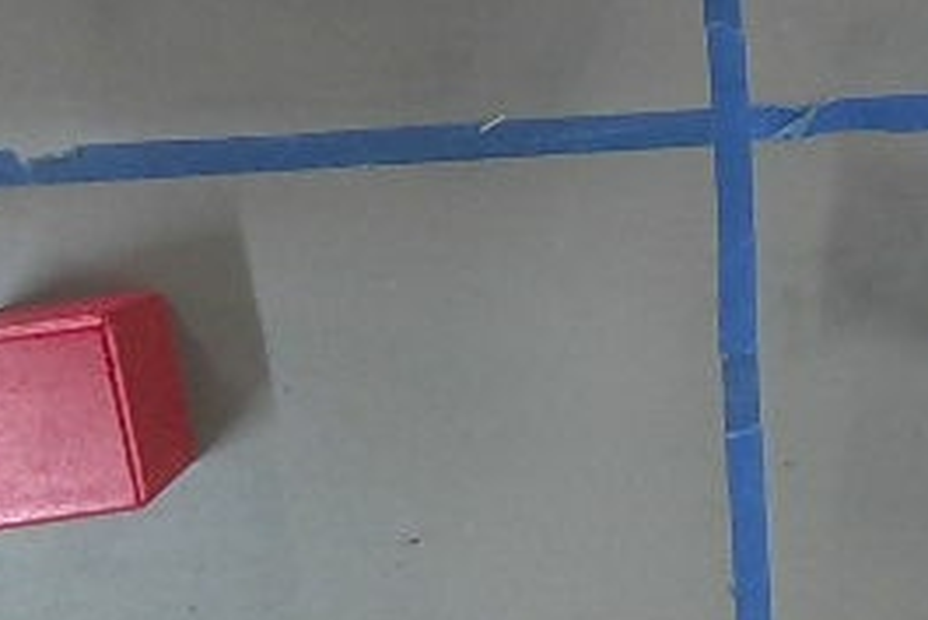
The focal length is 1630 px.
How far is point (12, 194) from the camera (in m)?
0.432
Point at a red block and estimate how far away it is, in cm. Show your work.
Location: (61, 404)
Edges: (40, 307), (75, 518)
Size in pixels = √((75 - 40)² + (518 - 307)²) = 214 px
Real size ≈ 5.2 cm
Depth = focal length · real size / size in pixels = 1630 · 5.2 / 214 = 39.6 cm
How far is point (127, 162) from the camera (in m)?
0.431
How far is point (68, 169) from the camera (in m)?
0.431
